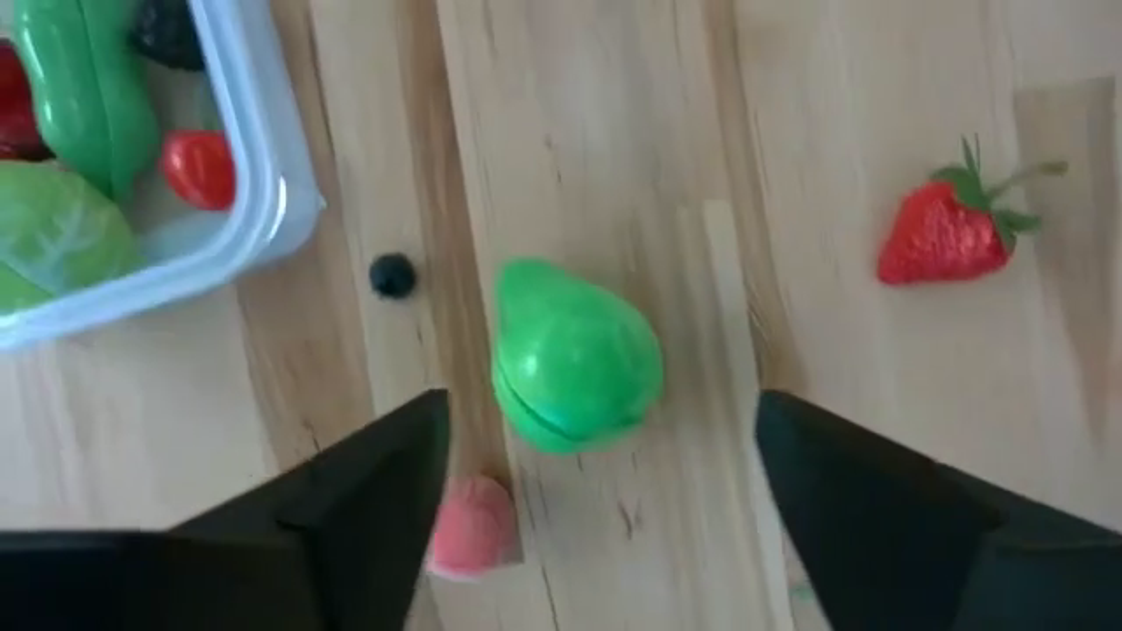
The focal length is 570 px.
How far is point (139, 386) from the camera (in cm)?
20.4
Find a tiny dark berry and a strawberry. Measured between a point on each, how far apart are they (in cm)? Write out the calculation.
Tiny dark berry: pixel (391, 276), depth ~ 19.0 cm
Strawberry: pixel (949, 239), depth ~ 16.8 cm
Difference across the image ~ 17.3 cm
Depth difference = 19.0 - 16.8 = 2.2 cm
Straight-line distance = sqrt(difference across the image**2 + depth difference**2) = sqrt(17.3**2 + 2.2**2) = 17.4 cm
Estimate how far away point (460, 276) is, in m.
0.195
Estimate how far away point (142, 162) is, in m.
0.189
